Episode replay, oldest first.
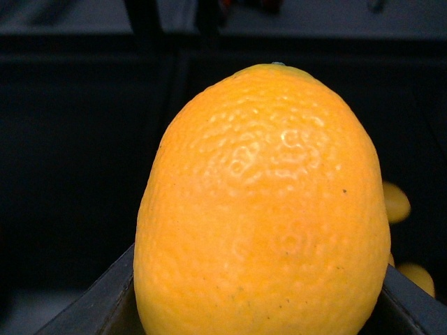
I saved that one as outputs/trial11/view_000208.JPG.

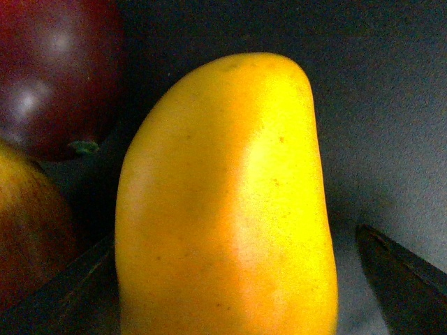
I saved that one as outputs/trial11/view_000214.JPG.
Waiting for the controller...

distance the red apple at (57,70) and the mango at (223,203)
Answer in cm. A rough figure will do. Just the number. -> 5
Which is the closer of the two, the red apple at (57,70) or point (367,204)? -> red apple at (57,70)
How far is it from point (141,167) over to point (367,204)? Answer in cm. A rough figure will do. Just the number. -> 8
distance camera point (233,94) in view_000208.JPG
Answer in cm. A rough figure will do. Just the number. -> 7
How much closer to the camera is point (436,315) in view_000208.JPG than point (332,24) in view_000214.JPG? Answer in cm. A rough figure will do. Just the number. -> 3
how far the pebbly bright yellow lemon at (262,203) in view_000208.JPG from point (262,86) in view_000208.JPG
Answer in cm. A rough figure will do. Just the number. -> 3
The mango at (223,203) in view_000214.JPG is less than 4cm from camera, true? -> No.
